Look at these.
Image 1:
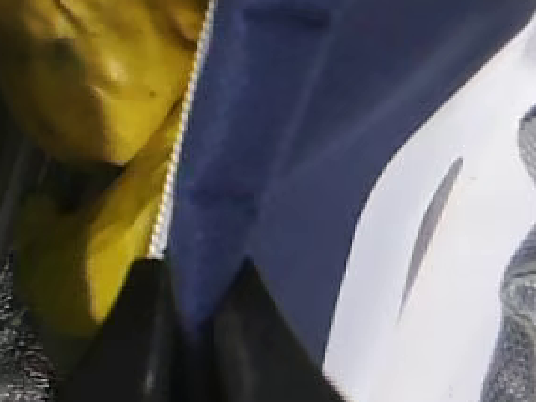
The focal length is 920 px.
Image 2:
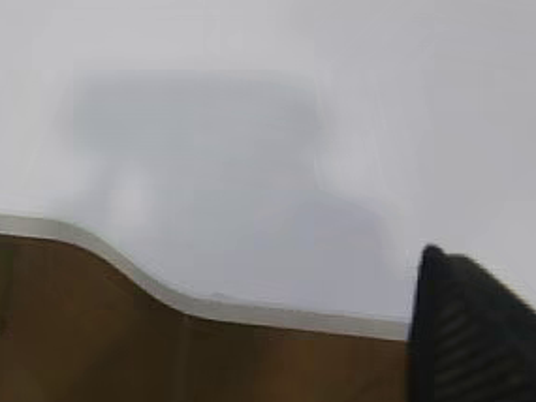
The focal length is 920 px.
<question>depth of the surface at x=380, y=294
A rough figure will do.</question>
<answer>approx. 339 mm</answer>
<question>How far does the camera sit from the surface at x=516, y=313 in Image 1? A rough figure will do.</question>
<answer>approx. 329 mm</answer>
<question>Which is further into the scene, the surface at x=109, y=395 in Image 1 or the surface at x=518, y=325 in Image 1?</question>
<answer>the surface at x=518, y=325 in Image 1</answer>
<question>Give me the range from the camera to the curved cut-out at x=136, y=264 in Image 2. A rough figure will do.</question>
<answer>approx. 338 mm</answer>
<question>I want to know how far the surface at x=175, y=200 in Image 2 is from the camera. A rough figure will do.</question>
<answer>approx. 350 mm</answer>
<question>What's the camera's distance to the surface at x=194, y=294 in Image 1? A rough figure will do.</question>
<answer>approx. 105 mm</answer>
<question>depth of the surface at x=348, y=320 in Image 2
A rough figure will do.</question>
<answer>approx. 337 mm</answer>
